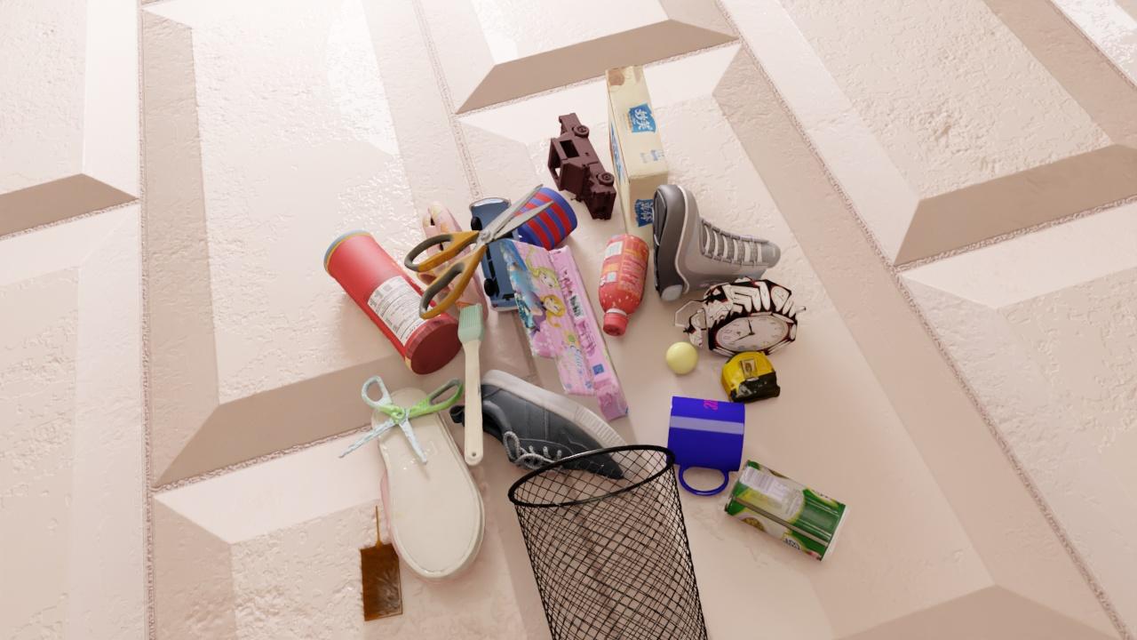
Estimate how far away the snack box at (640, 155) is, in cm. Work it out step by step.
Opposite edges: (616, 68), (651, 245)
Actual size across the line of sight ≈ 25.2 cm
Apparent size = √((651 - 616)² + (245 - 68)²) = 180 px
Focal length ≈ 820 px
Depth = focal length × actual size / apparent size = 820 × 25.2 / 180 = 114.8 cm
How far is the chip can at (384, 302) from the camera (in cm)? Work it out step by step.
Opposite edges: (339, 236), (448, 363)
Actual size across the line of sight ≈ 22.2 cm
Apparent size = √((448 - 339)² + (363 - 236)²) = 167 px
Depth = focal length × actual size / apparent size = 820 × 22.2 / 167 = 109.0 cm
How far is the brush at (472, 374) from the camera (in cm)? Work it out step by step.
Opposite edges: (470, 305), (470, 465)
Actual size across the line of sight ≈ 19.3 cm
Apparent size = 465 - 305 = 160 px
Depth = focal length × actual size / apparent size = 820 × 19.3 / 160 = 98.9 cm
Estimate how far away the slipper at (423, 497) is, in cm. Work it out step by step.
Opposite edges: (411, 419), (462, 573)
Actual size across the line of sight ≈ 19.0 cm
Apparent size = √((462 - 411)² + (573 - 419)²) = 162 px
Depth = focal length × actual size / apparent size = 820 × 19.0 / 162 = 96.2 cm
